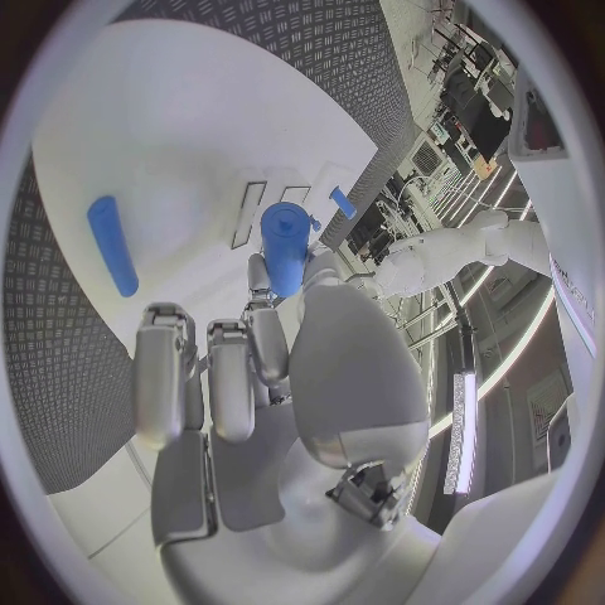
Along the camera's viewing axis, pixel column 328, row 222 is 34.0 centimeters out.
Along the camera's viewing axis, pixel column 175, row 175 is 6.8 centimeters out.
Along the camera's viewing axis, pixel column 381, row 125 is 18.6 centimeters out.
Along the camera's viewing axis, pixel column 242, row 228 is 13.4 centimeters out.
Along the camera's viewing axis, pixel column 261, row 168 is 11.2 centimeters out.
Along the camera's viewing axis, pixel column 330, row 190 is 23.2 centimeters out.
